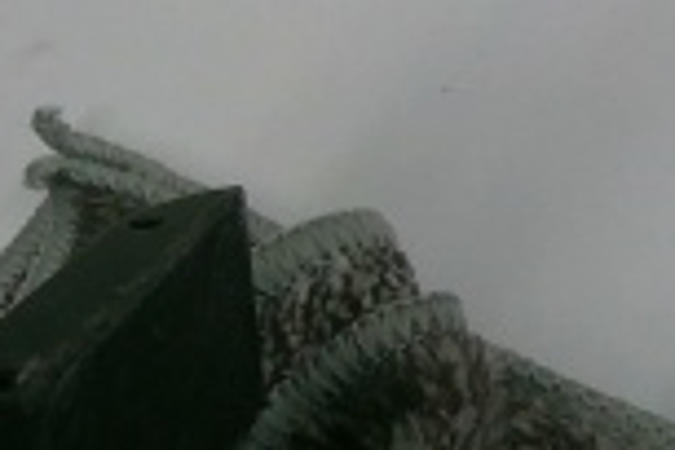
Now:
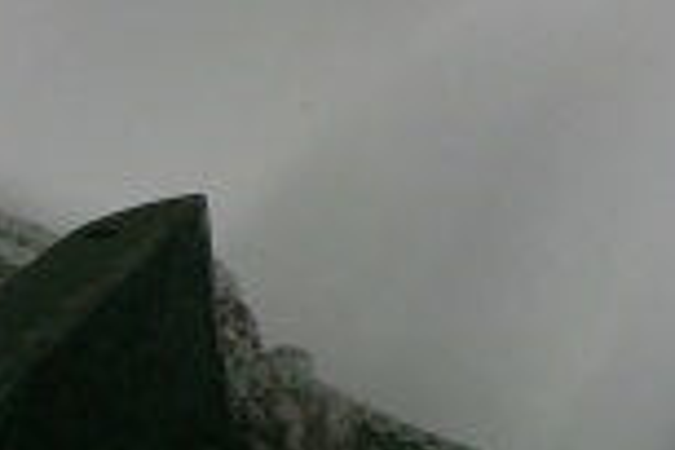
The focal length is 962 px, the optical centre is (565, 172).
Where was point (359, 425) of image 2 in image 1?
[524, 377]
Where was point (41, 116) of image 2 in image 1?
[200, 91]
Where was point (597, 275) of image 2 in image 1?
out of view
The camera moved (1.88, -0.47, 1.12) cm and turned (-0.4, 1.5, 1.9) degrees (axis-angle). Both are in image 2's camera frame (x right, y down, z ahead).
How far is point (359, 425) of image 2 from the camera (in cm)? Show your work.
In image 1: (524, 377)
Lens distortion: small
Without the rotation = (524, 377) rotated by (0.4, -1.5, -1.9) degrees = (506, 372)
Disparity in x = 506 - 359 = 147 px
Pixels from centre = 506 - 565 = -59 px
Depth = (focal length * move right - pixels from centre * move ahead) / disparity = (962 * 1.88 - (-59) * 1.12) / 147 = (1808.56 - (-66.08)) / 147 = 1874.64 / 147 = 12.8 cm
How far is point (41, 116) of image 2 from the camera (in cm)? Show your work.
In image 1: (200, 91)
Lens distortion: small
Without the rotation = (200, 91) rotated by (0.4, -1.5, -1.9) degrees = (168, 96)
Disparity in x = 168 - 41 = 127 px
Pixels from centre = 168 - 565 = -397 px
Depth = (focal length * move right - pixels from centre * move ahead) / disparity = (962 * 1.88 - (-397) * 1.12) / 127 = (1808.56 - (-444.64)) / 127 = 2253.2 / 127 = 17.7 cm
